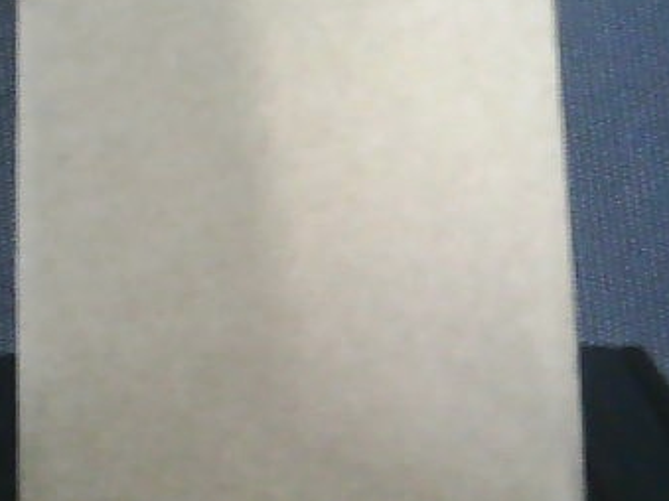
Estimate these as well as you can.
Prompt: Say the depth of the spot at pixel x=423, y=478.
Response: 0.082 meters.

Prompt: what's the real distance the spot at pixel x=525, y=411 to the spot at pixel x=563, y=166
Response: 0.021 meters.

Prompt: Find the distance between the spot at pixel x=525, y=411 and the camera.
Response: 0.083 meters.

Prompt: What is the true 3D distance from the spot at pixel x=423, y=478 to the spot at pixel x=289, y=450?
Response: 0.011 meters.

